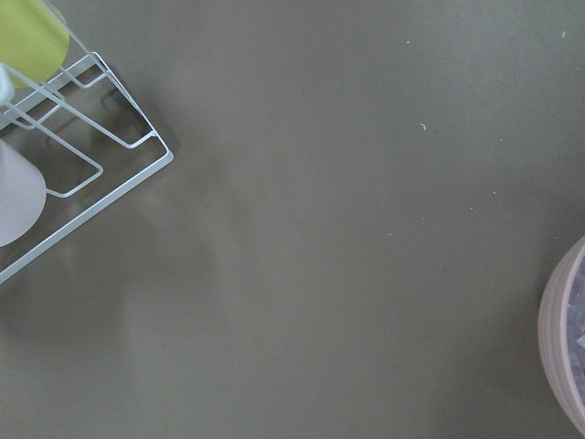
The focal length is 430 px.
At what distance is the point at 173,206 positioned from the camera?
1.250ft

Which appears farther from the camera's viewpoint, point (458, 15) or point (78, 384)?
point (458, 15)

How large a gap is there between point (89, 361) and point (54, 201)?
0.478ft

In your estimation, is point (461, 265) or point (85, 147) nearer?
point (461, 265)

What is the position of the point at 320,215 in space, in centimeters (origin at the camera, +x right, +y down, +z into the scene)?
(2.4, -0.6, 37.4)

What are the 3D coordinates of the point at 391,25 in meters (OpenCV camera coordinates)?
(0.095, -0.189, 0.409)

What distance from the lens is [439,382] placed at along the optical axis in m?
0.342

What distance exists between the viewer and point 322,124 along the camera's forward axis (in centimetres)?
39.1

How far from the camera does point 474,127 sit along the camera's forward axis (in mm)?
384

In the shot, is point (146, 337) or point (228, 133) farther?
point (228, 133)

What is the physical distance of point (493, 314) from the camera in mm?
351

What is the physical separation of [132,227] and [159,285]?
0.191 ft

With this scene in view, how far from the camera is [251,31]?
16.29 inches

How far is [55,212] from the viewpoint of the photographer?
1.254ft

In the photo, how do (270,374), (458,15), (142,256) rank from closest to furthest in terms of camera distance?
(270,374) → (142,256) → (458,15)

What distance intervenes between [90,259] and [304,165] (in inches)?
8.12

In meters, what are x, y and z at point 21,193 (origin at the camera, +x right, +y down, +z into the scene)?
(-0.180, -0.019, 0.281)

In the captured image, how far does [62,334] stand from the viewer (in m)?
0.362

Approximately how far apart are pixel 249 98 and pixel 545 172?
27.3cm

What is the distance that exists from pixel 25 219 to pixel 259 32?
26.7 cm

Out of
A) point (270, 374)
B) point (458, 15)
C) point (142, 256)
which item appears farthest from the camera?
point (458, 15)

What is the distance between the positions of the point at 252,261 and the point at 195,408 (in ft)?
0.419

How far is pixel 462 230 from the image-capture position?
1.201ft
